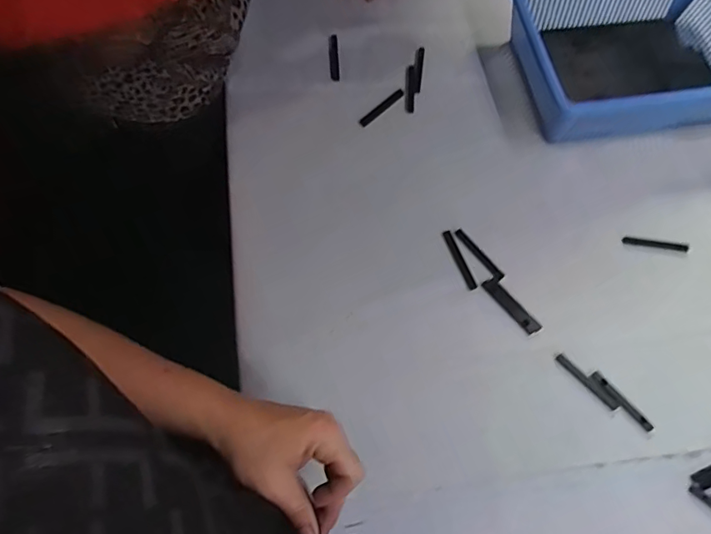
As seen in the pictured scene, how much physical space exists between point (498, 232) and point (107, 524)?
1.551ft

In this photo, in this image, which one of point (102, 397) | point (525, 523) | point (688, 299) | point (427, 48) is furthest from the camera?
point (427, 48)

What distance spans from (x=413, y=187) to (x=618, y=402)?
330 mm

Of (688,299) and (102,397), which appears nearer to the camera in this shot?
(102,397)

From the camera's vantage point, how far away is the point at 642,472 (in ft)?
1.60

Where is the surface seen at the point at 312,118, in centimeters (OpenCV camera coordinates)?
(-5.3, -19.5, 66.2)

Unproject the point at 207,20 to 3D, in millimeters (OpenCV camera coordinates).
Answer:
(-160, -272, 562)

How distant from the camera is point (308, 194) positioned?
617mm

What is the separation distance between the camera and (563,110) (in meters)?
0.55

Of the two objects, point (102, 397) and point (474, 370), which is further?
point (474, 370)

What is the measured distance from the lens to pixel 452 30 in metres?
0.71

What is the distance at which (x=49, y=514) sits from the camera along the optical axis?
211mm

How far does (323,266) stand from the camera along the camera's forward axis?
576 millimetres

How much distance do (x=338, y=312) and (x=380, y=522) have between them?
0.680 feet

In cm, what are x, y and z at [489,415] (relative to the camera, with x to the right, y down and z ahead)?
(13.9, 15.2, 51.0)

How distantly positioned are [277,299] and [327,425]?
0.21 m

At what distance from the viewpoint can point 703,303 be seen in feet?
1.81

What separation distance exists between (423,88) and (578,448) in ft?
1.58

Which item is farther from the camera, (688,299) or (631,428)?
(688,299)

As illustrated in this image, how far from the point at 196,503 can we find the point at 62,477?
0.07 m

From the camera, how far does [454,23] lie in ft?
2.36

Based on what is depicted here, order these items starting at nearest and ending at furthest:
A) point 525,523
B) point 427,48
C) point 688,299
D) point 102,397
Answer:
1. point 102,397
2. point 525,523
3. point 688,299
4. point 427,48

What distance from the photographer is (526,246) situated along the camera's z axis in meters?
0.57
